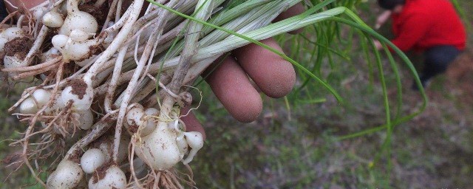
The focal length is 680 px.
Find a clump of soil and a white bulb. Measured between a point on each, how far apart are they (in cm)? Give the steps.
Clump of soil: at (18, 47), depth ≈ 31.3 cm
White bulb: at (79, 23), depth ≈ 30.4 cm
Gap across the image ≈ 3.2 cm
Depth gap = 31.3 − 30.4 = 0.9 cm
Distance = √(gap across the image² + depth gap²) = √(3.2² + 0.9²) = 3.3 cm
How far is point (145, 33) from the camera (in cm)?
31.2
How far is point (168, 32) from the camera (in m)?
0.311
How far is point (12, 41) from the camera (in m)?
0.313
